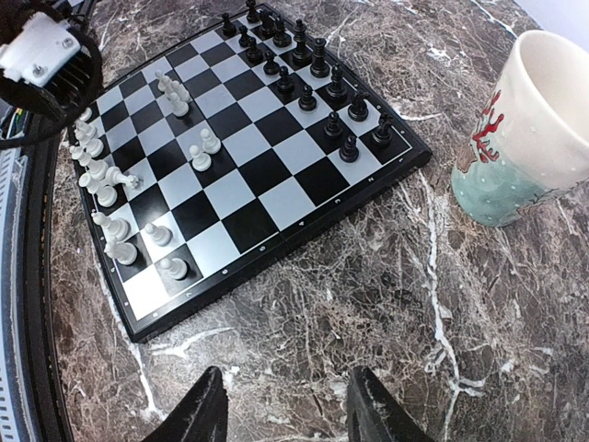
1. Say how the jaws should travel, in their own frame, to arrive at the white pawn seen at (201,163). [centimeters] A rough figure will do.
7 left, then 2 up, then 18 forward
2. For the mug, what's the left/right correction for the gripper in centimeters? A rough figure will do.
13 right
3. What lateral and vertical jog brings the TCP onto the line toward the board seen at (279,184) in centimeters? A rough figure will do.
1 left, then 1 up
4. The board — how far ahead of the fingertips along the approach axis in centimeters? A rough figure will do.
17
